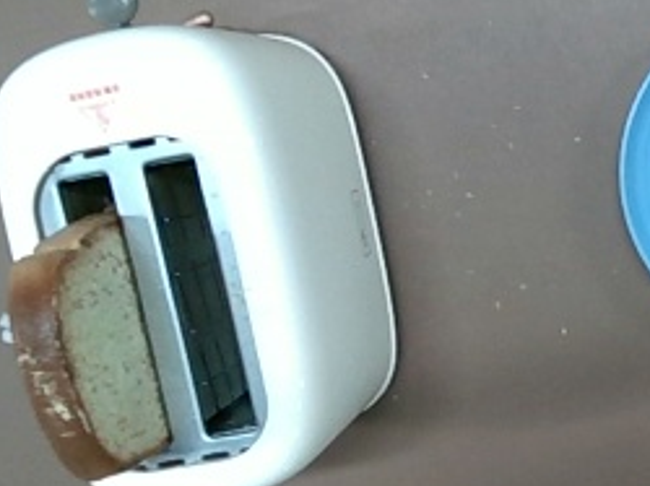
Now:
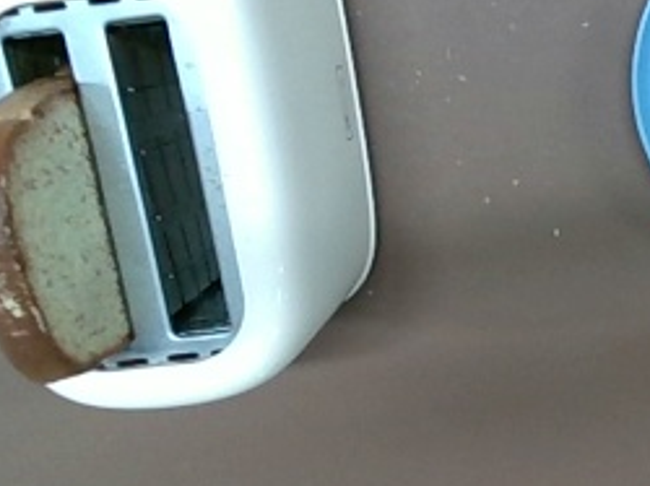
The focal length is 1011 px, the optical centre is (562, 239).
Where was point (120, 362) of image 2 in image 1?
[160, 463]
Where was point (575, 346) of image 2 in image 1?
[589, 439]
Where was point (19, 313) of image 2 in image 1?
[68, 416]
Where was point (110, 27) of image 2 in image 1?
[148, 166]
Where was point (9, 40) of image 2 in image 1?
[63, 183]
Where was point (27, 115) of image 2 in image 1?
[76, 245]
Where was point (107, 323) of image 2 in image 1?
[147, 427]
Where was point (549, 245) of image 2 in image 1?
[558, 343]
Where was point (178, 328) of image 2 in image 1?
[211, 431]
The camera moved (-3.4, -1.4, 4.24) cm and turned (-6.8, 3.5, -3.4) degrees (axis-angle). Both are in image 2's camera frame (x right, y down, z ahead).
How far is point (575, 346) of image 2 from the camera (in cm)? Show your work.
Match in image 1: (589, 439)
Lens distortion: small
Corrected for the turn = (589, 439) rotated by (6.8, -3.5, 3.4) degrees = (519, 316)
Disparity in x = 519 − 575 = -56 px
Pixels from centre = 519 − 562 = -43 px
Depth = (focal length × move right − pixels from centre × move ahead) ÷ disparity = (1011 × (-3.4) − (-43) × 4.24) ÷ (-56) = (-3437.4 − (-182.32)) ÷ (-56) = -3255.08 ÷ (-56) = 58.1 cm
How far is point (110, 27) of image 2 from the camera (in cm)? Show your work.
Match in image 1: (148, 166)
Lens distortion: small
Corrected for the turn = (148, 166) rotated by (6.8, -3.5, 3.4) degrees = (75, 12)
Disparity in x = 75 − 110 = -35 px
Pixels from centre = 75 − 562 = -487 px
Depth = (focal length × move right − pixels from centre × move ahead) ÷ disparity = (1011 × (-3.4) − (-487) × 4.24) ÷ (-35) = (-3437.4 − (-2064.88)) ÷ (-35) = -1372.52 ÷ (-35) = 39.2 cm
